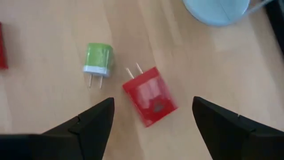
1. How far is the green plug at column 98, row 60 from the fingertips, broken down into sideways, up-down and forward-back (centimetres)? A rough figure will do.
left by 6 / up by 2 / forward by 6
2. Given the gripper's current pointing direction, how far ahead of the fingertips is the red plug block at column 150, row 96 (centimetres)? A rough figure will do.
6
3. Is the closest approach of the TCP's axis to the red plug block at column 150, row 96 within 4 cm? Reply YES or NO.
YES.
